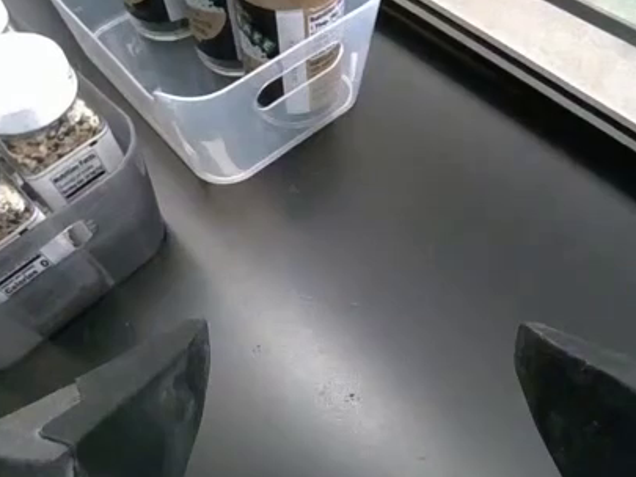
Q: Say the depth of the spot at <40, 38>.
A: 21.6 centimetres
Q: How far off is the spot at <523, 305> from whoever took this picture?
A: 27.8 centimetres
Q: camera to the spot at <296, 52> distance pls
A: 25.9 centimetres
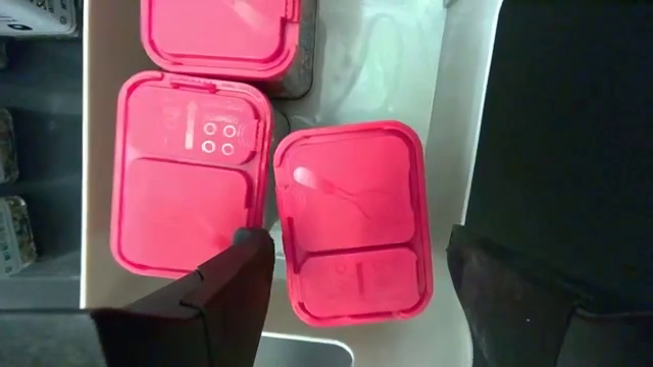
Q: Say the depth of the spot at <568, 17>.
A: 17.9 centimetres
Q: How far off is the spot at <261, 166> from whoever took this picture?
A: 10.2 centimetres
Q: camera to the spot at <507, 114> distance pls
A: 18.5 centimetres
